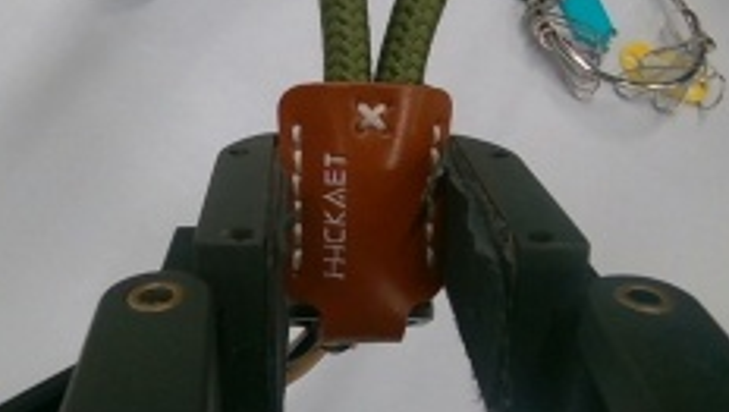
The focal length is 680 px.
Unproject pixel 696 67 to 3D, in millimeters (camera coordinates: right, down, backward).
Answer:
(155, -65, -328)

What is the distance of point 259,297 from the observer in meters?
0.078

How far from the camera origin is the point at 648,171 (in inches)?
12.84

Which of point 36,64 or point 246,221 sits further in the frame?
point 36,64

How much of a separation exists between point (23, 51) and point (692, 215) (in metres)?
0.300

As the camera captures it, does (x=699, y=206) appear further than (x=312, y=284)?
Yes

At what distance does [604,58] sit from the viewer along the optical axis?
1.107ft

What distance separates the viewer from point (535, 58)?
1.070 ft

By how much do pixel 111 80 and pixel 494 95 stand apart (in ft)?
0.545

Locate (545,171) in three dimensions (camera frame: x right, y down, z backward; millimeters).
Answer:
(80, -15, -309)

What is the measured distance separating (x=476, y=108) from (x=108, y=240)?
16.6 centimetres

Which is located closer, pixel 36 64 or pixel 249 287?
pixel 249 287

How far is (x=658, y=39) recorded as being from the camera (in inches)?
13.83

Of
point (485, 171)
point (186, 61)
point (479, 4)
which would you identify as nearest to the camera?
point (485, 171)

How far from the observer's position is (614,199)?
0.316 m

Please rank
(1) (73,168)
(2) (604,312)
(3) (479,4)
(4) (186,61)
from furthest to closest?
(3) (479,4) > (4) (186,61) > (1) (73,168) > (2) (604,312)

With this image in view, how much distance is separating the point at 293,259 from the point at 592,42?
10.72 inches

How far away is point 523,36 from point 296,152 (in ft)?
0.831

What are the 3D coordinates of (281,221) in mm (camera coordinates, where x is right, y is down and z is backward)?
(-11, 2, -92)

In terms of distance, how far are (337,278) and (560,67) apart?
25.8cm

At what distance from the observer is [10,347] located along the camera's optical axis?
0.226 meters

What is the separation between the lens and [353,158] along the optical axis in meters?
0.098

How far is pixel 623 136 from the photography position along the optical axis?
328 millimetres
